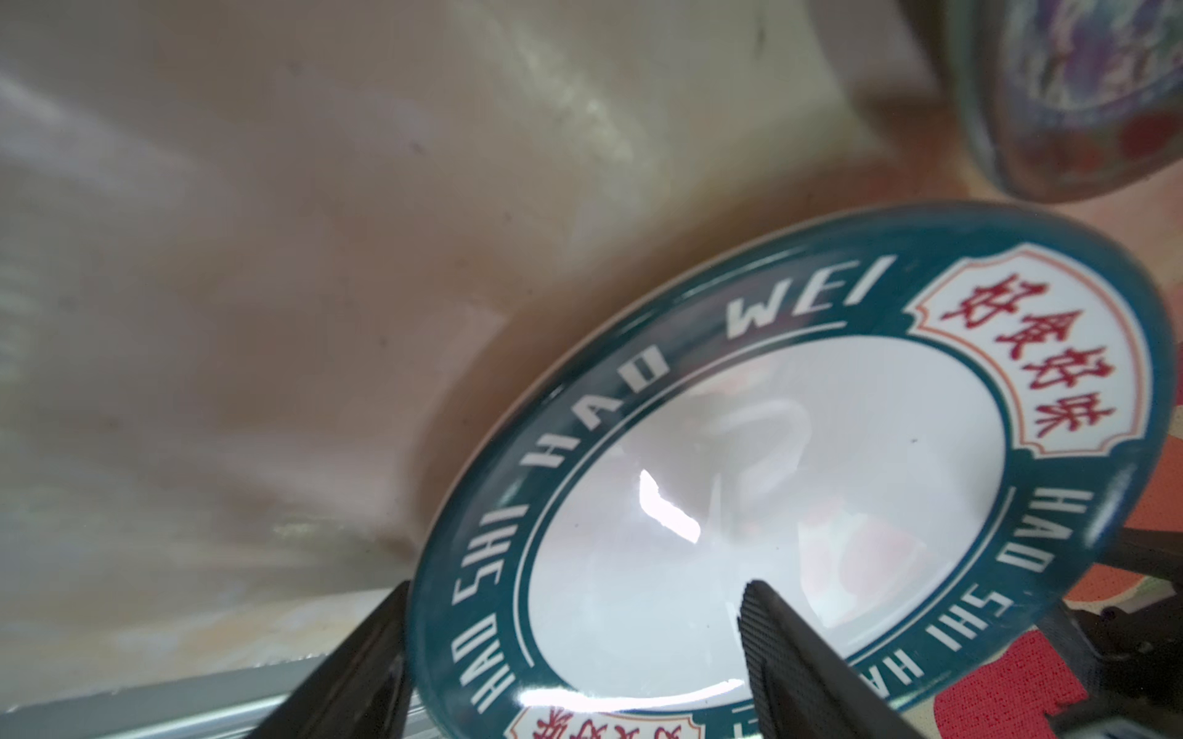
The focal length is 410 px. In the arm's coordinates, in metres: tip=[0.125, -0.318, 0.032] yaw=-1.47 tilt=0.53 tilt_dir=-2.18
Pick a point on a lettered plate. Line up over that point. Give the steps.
Lettered plate: at (869, 419)
Spot straight below the gripper: (568, 571)
Gap right in the picture ≈ 0.073 m
Gap up in the picture ≈ 0.026 m
Picture right, in the arm's axes = (cos(yaw), sin(yaw)) = (cos(-1.47), sin(-1.47)) = (0.101, -0.995)
Picture up, in the arm's axes = (-sin(yaw), cos(yaw)) = (0.995, 0.101)
Move = gap right · picture right + gap up · picture up = 0.073 · (0.101, -0.995) + 0.026 · (0.995, 0.101) = (0.033, -0.070) m
Target = tip + move = (0.125, -0.318) + (0.033, -0.070) = (0.158, -0.388) m
Distance to move = √(0.033² + (-0.070)²) = 0.077 m
Lined up before moving (within 0.02 m)? 0.077 ≥ 0.02, so no
